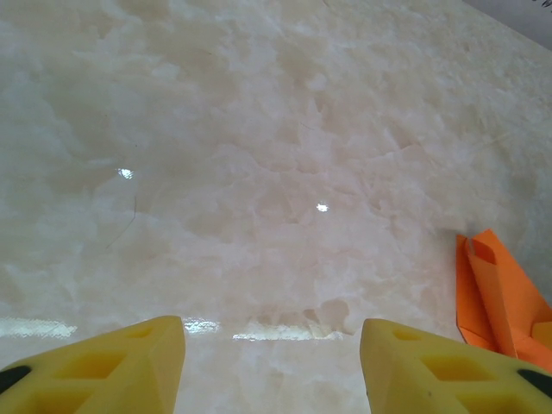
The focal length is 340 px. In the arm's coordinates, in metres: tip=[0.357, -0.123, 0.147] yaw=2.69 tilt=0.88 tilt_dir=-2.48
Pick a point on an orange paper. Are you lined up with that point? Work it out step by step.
Orange paper: at (501, 305)
Going straight down, the gripper lands at: (169, 324)
Gap right in the image ≈ 0.264 m
Gap up in the image ≈ 0.015 m
Image right, in the arm's axes = (cos(yaw), sin(yaw)) = (cos(2.69), sin(2.69)) = (-0.900, 0.436)
Image up, in the arm's axes = (-sin(yaw), cos(yaw)) = (-0.436, -0.900)
Move = gap right × image right + gap up × image up = 0.264 × (-0.900, 0.436) + 0.015 × (-0.436, -0.900) = (-0.244, 0.102) m
Goal = tip + move = (0.357, -0.123) + (-0.244, 0.102) = (0.113, -0.021) m
Length of the move = √((-0.244)² + 0.102²) = 0.264 m
Lined up (within 0.02 m)? 0.264 ≥ 0.02, so no
